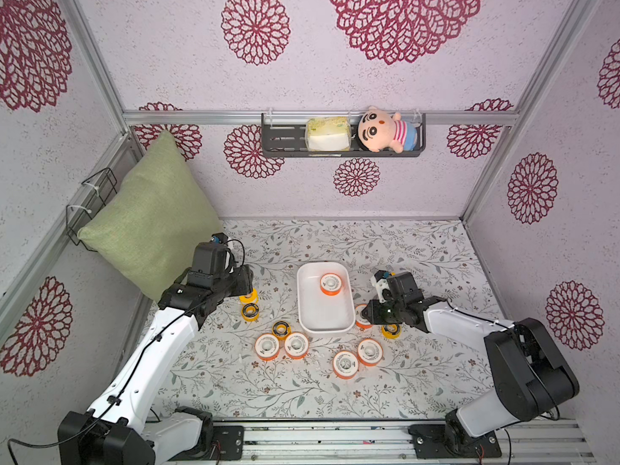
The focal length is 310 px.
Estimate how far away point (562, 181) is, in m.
0.84
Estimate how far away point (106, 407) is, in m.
0.41
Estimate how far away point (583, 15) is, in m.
0.74
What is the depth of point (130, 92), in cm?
90.5
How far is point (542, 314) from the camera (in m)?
0.90
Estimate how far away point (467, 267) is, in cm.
109.3
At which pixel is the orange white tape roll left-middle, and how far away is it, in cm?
(266, 347), 90.4 cm
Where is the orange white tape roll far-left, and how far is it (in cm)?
(330, 283), 103.3 cm
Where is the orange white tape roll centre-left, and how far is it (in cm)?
(296, 344), 90.5 cm
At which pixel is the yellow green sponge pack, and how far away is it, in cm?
(322, 134), 91.6 cm
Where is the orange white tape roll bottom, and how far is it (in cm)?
(345, 363), 87.8 cm
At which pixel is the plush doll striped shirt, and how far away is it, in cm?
(378, 130), 86.2 cm
